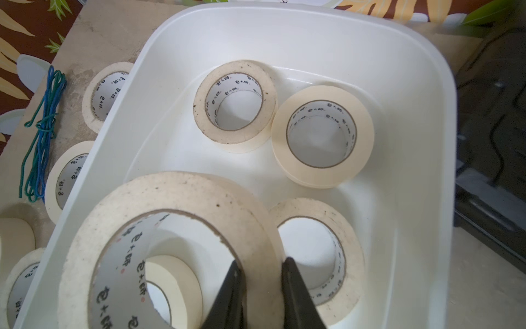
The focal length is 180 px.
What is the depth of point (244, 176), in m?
0.26
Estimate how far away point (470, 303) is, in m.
0.19
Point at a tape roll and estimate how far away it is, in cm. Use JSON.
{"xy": [322, 126], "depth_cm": 25.5}
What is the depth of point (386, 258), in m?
0.18
